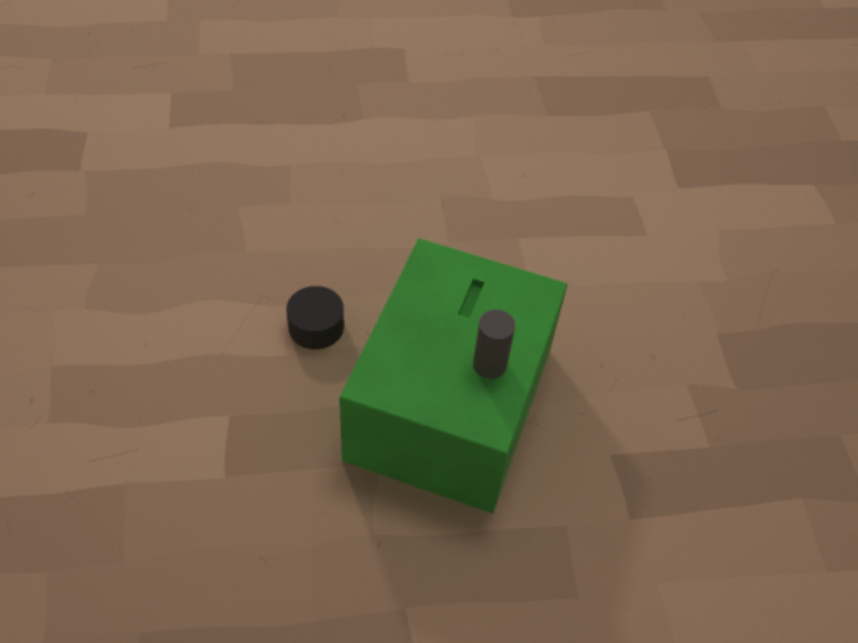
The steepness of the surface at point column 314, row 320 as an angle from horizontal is 0 deg.
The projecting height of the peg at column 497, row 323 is 1 inch.
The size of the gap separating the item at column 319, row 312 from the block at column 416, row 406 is 1 inch.
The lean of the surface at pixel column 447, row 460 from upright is 0 deg.
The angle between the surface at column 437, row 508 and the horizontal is 0 deg.
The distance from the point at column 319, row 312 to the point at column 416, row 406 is 4 inches.
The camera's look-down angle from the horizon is 53 deg.
